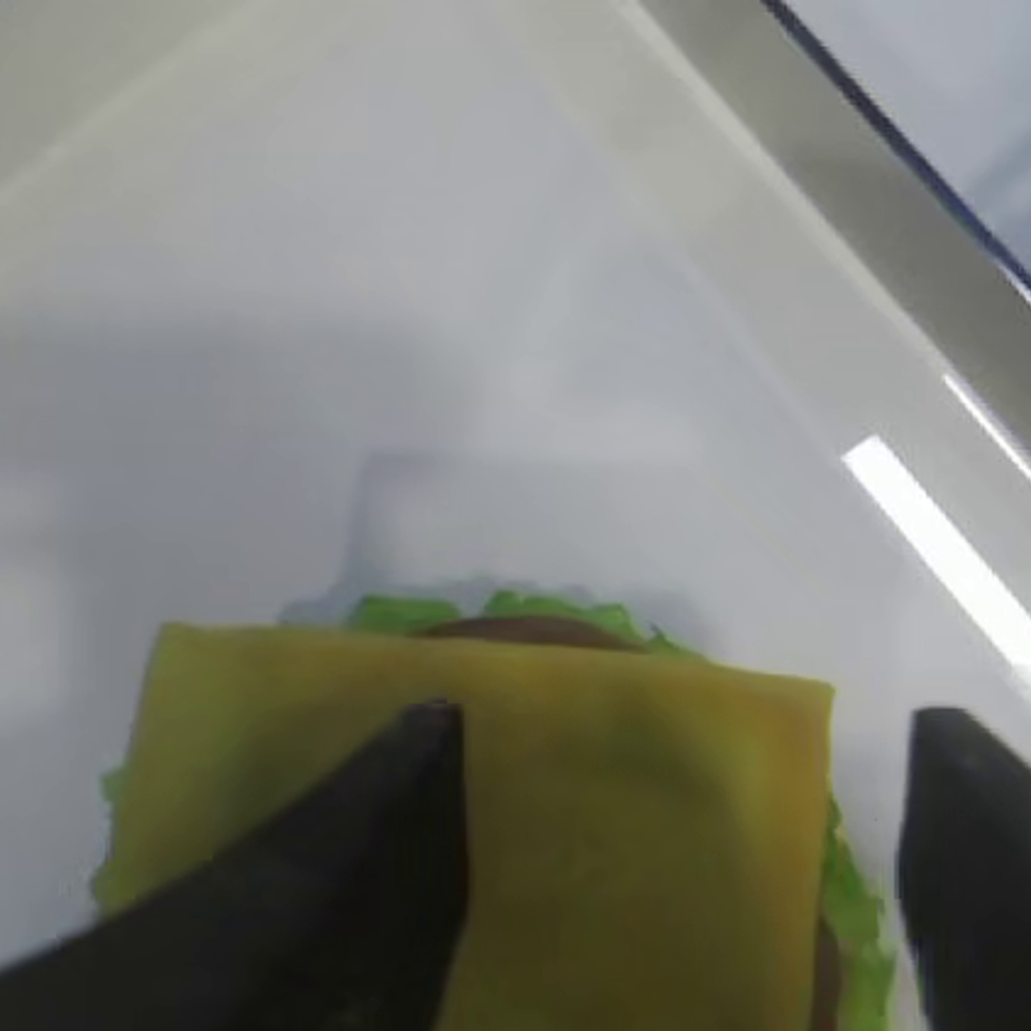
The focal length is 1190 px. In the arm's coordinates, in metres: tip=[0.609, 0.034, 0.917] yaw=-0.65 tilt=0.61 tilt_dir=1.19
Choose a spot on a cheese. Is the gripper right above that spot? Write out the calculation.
Cheese: at (563, 880)
Going straight down, the gripper lands at: (713, 794)
Offset right in the picture: about -0.018 m
Offset up in the picture: about -0.010 m
Picture right, in the arm's axes = (cos(yaw), sin(yaw)) = (cos(-0.65), sin(-0.65)) = (0.796, -0.605)
Picture up, in the arm's axes = (-sin(yaw), cos(yaw)) = (0.605, 0.796)
Move = offset right * picture right + offset up * picture up = -0.018 * (0.796, -0.605) + (-0.010) * (0.605, 0.796) = (-0.020, 0.003) m
Goal = tip + move = (0.609, 0.034) + (-0.020, 0.003) = (0.589, 0.037) m
Length of the move = sqrt((-0.020)^2 + 0.003^2) = 0.02022 m
Lined up (within 0.02 m)? 0.02022 >= 0.02, so no
